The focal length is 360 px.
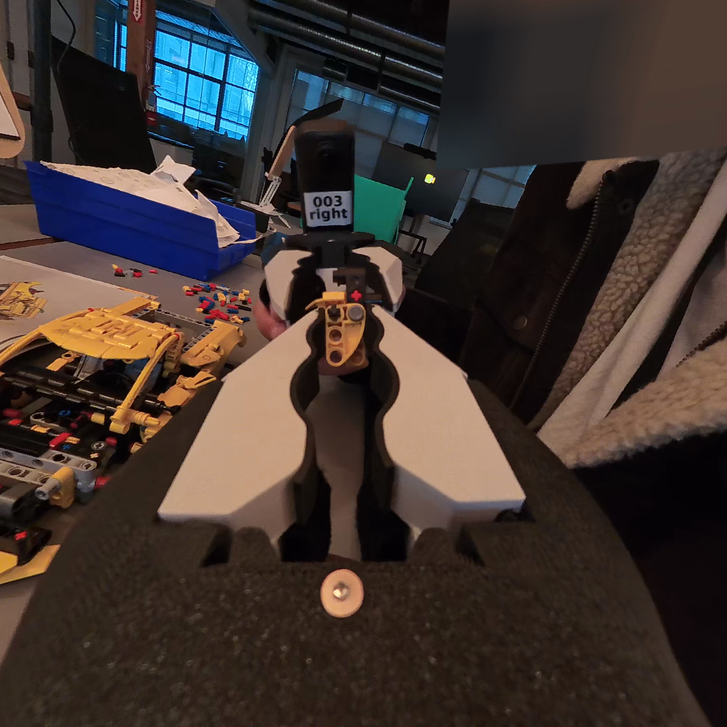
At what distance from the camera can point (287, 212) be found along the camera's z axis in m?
2.656

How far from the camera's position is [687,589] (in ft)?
0.551

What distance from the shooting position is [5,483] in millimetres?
183

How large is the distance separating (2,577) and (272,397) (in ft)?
0.570

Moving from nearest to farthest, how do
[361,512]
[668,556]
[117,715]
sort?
[117,715] < [668,556] < [361,512]

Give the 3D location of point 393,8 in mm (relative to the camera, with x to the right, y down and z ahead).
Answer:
(352, -4264, 4072)

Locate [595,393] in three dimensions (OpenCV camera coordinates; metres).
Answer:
(0.154, 0.019, 0.247)

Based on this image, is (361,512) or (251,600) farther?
(361,512)

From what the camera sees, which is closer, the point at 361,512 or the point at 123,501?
the point at 123,501

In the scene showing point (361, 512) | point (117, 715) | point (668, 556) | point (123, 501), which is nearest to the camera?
point (117, 715)

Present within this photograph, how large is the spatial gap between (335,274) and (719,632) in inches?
8.26

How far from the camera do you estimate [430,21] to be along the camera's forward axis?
4.020 meters

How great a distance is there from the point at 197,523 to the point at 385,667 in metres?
0.037

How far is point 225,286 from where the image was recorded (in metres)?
0.573

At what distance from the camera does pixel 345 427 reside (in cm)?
34.3

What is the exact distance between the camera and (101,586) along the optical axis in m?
0.054

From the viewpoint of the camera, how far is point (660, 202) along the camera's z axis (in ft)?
0.715

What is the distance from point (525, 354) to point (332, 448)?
0.603 feet

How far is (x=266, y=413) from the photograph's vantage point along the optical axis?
0.084 metres

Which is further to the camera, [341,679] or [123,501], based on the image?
[123,501]

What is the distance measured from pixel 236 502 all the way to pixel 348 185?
0.895ft

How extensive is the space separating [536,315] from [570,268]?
43mm

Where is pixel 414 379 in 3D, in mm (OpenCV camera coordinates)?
(13, 4, 96)
